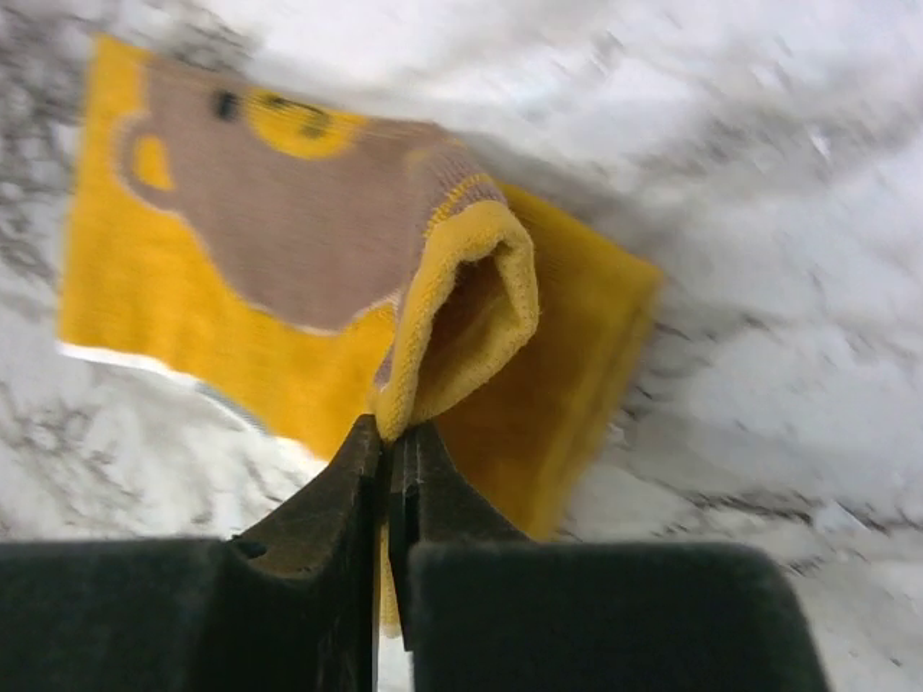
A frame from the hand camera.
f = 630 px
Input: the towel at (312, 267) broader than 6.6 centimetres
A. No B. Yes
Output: B
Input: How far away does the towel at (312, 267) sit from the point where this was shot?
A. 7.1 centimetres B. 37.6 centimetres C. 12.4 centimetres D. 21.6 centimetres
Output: D
